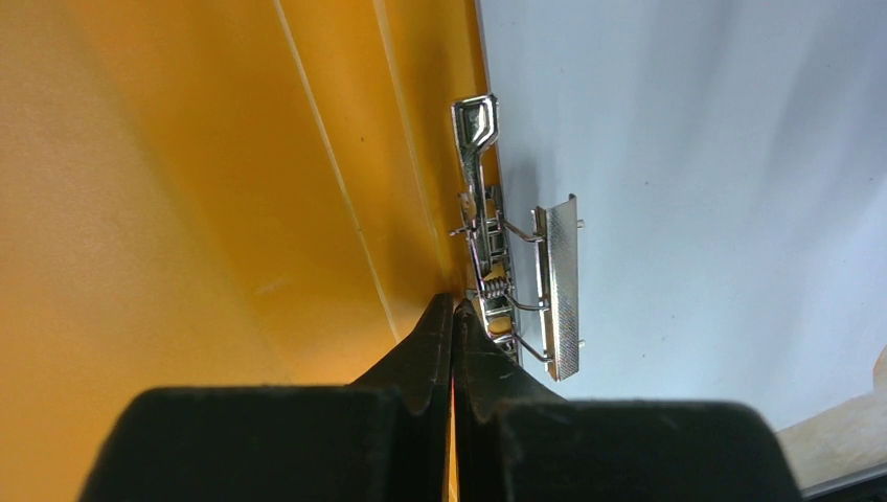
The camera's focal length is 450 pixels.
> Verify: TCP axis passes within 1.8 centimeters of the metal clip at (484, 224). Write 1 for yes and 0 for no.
0
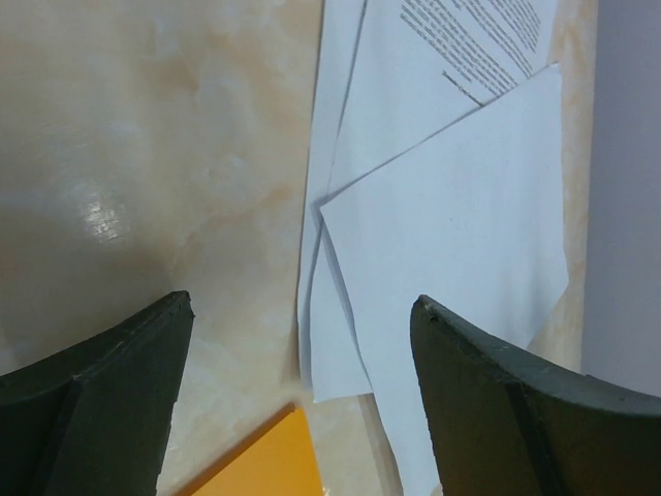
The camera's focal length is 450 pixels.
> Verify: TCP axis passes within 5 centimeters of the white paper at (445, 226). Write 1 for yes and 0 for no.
0
